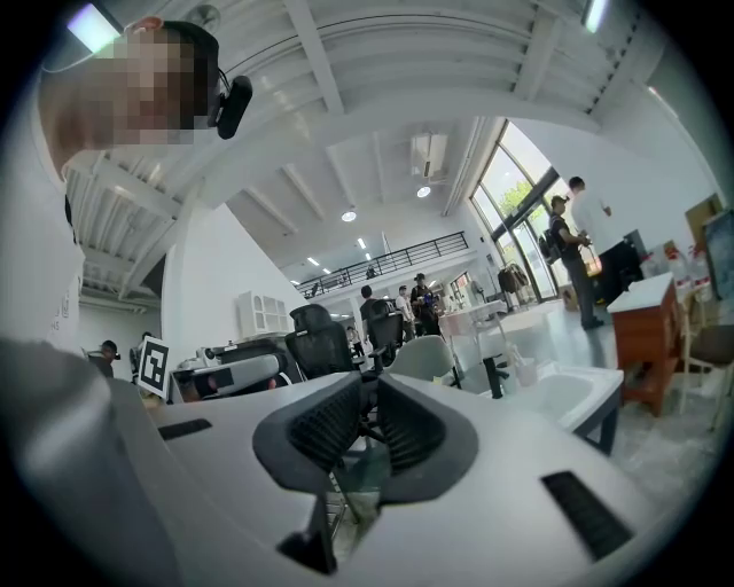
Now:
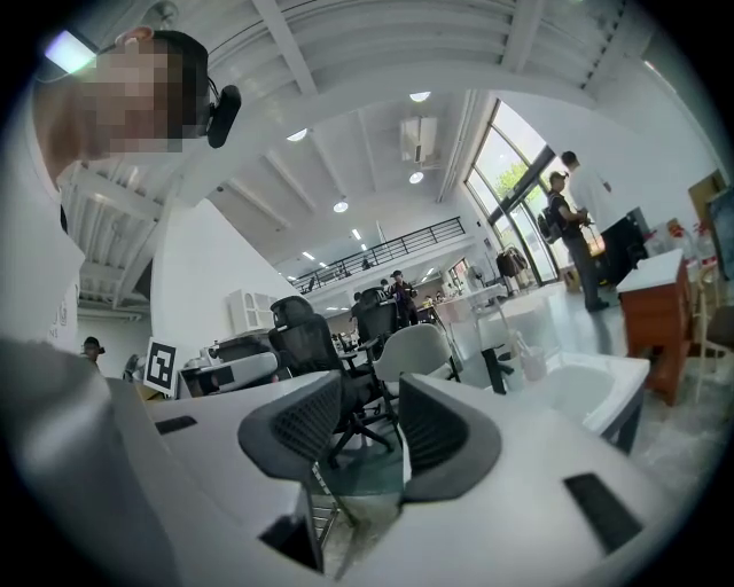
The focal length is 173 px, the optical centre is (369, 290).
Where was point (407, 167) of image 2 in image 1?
[416, 182]
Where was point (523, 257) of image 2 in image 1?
[524, 274]
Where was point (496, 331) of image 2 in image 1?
[494, 345]
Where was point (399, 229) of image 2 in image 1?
[404, 241]
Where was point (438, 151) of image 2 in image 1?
[446, 167]
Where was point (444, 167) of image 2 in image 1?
[451, 183]
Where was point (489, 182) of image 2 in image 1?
[493, 199]
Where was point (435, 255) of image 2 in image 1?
[438, 268]
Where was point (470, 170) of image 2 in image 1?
[476, 186]
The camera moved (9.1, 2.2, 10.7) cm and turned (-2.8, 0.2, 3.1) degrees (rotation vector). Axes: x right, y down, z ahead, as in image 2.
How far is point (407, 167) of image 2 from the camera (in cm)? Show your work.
Same point in image 1: (416, 182)
Lens distortion: too large to triangulate
Estimated depth ≈ 573.9 cm
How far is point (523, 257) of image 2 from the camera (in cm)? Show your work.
Same point in image 1: (524, 274)
Lens distortion: too large to triangulate
Estimated depth ≈ 388.9 cm
